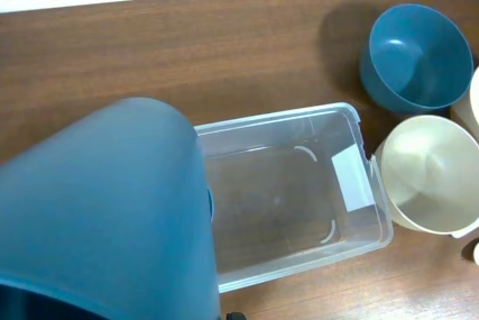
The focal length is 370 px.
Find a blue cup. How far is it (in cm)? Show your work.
Position in the image: (416, 60)
Endpoints: (361, 59), (472, 59)
Apparent size = 472 - 361 = 111 px
Physical size ≈ 17.1 cm
Distance = focal length · physical size / apparent size = 370 · 17.1 / 111 = 57.0 cm
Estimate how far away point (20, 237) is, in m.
0.06
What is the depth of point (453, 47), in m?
0.56
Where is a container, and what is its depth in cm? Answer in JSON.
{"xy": [302, 218], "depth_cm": 52.1}
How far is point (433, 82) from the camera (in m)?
0.57
